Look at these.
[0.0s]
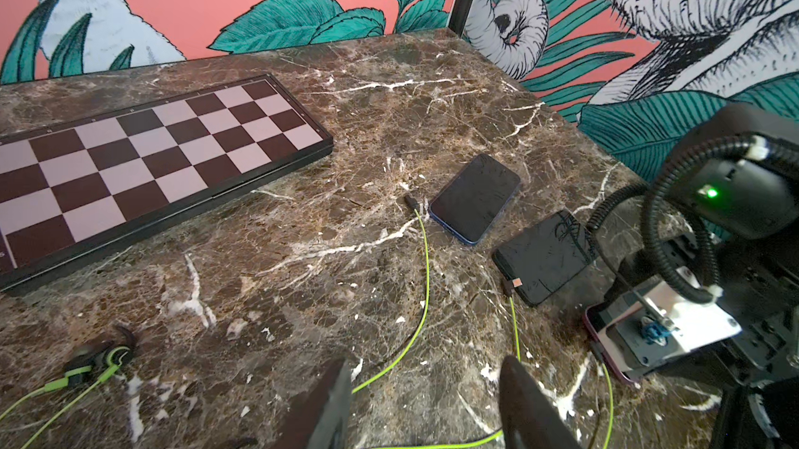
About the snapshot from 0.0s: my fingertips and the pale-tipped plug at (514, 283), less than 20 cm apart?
no

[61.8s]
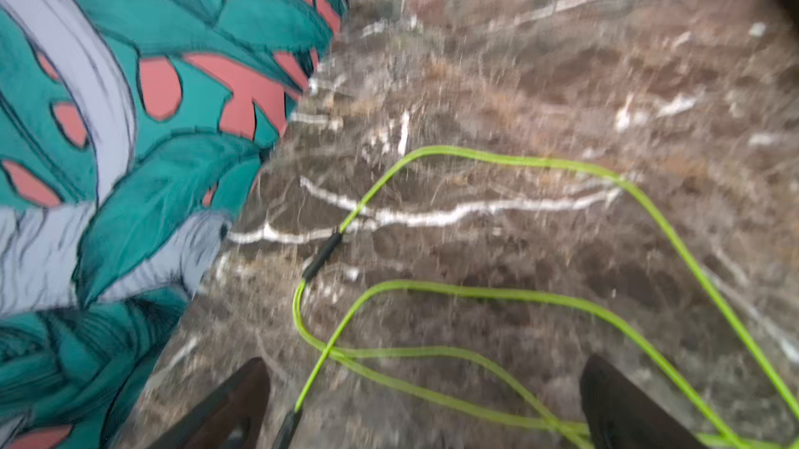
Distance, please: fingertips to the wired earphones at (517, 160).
14.6 cm.

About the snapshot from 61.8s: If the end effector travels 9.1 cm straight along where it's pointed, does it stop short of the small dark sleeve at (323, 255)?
yes

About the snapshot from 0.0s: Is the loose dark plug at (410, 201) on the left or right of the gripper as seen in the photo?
For the loose dark plug at (410, 201), it's left.

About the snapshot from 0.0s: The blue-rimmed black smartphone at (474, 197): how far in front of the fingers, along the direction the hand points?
Around 30.3 cm forward.

